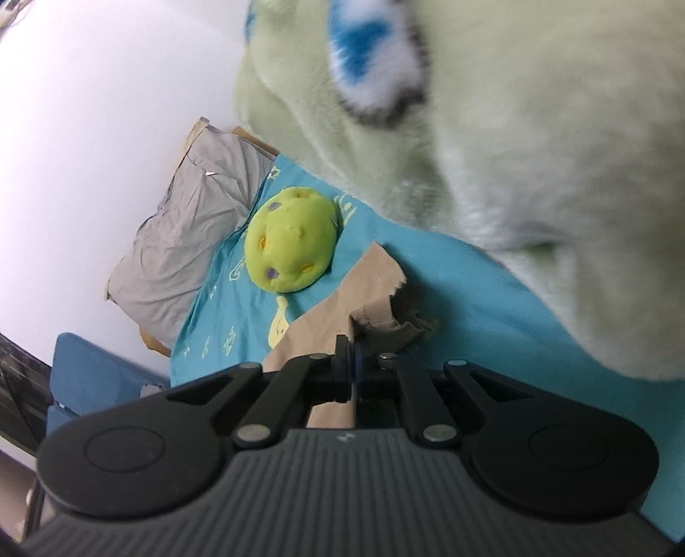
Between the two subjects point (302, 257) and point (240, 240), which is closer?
point (302, 257)

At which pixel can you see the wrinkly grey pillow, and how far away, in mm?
[189,232], 852 mm

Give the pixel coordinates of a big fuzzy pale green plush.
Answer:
(514,172)

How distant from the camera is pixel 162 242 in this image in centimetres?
85.6

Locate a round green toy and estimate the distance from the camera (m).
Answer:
(289, 240), 0.368 m

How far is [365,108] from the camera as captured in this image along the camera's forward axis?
0.090m

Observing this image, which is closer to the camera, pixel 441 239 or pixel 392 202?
pixel 392 202

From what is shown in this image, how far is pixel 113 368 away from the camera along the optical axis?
1.007 metres

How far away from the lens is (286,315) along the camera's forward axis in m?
0.371

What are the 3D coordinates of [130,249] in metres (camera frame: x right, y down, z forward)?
(-0.724, -0.059, 0.880)

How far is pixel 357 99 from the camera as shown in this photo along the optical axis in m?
0.089

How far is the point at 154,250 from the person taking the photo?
0.852 m

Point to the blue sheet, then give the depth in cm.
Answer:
(471, 279), 20.1 cm

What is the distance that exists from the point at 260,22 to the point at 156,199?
1.072 meters

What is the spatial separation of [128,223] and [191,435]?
1.197 metres

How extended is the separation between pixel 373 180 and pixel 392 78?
0.169 ft

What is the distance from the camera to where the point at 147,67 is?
0.822 metres

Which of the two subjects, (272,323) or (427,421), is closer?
(427,421)

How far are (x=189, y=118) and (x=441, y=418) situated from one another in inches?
47.56

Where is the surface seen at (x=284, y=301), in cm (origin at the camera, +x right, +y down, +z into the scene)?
(-8.2, 4.4, 39.9)

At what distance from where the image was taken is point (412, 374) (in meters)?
0.087
